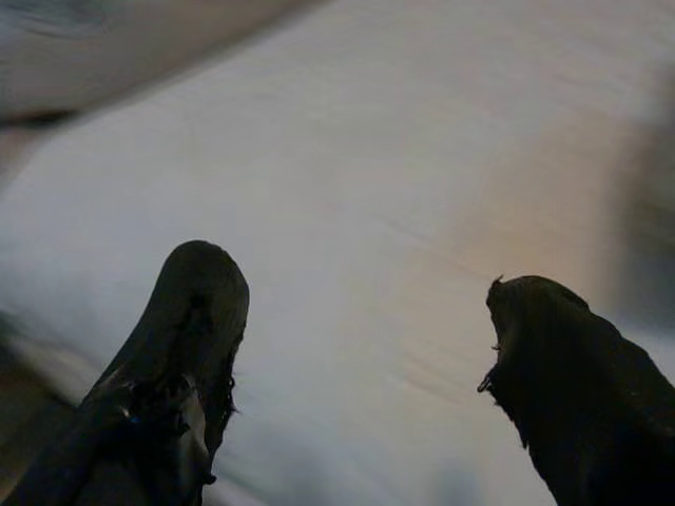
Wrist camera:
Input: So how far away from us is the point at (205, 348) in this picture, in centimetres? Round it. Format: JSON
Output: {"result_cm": 7}
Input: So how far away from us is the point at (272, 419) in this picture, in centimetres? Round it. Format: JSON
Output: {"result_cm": 28}
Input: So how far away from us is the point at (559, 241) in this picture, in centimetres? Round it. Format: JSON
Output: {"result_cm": 34}
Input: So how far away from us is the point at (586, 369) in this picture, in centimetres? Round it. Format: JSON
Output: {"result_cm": 7}
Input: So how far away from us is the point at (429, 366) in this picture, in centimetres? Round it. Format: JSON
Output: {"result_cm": 28}
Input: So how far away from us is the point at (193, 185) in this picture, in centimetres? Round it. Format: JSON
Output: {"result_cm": 40}
